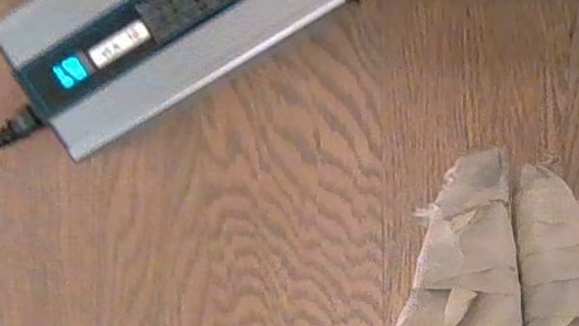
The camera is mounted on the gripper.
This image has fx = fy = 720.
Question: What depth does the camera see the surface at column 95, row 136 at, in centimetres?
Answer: 50.0

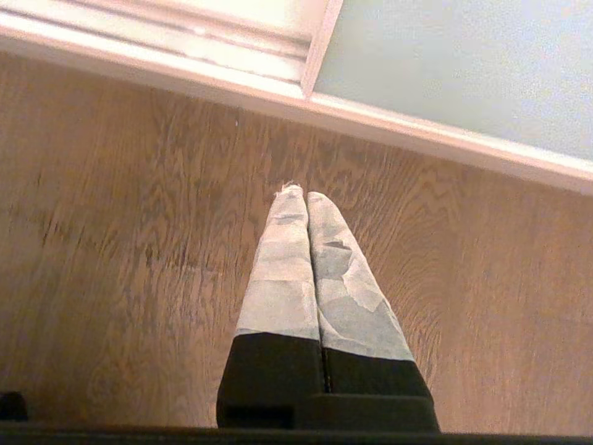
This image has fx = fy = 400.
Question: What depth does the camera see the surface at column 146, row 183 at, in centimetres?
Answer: 60.0

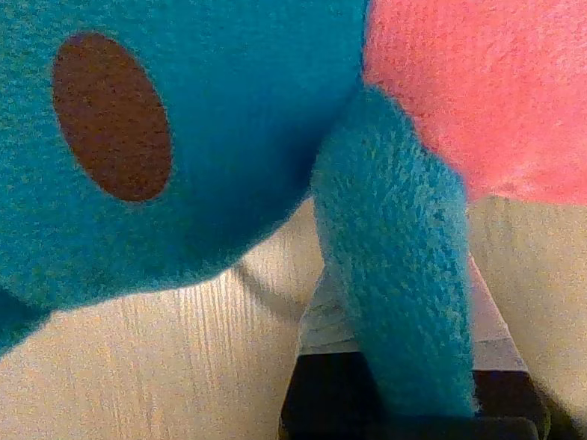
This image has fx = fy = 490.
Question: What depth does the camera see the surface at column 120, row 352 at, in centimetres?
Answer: 54.9

